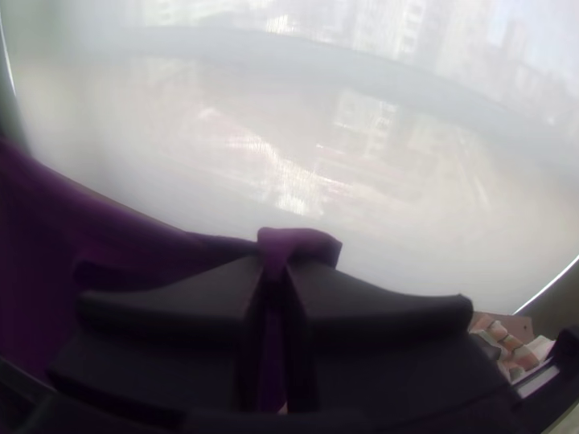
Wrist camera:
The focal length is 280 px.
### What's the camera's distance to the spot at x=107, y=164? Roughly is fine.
approx. 638 mm

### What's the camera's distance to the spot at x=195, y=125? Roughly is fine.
approx. 469 mm

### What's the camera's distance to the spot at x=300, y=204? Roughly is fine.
approx. 525 mm

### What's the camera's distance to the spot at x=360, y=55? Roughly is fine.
approx. 312 mm

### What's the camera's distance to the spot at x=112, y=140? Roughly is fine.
approx. 564 mm

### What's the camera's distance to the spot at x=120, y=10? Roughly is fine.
approx. 326 mm

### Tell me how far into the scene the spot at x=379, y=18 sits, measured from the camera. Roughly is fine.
approx. 268 mm

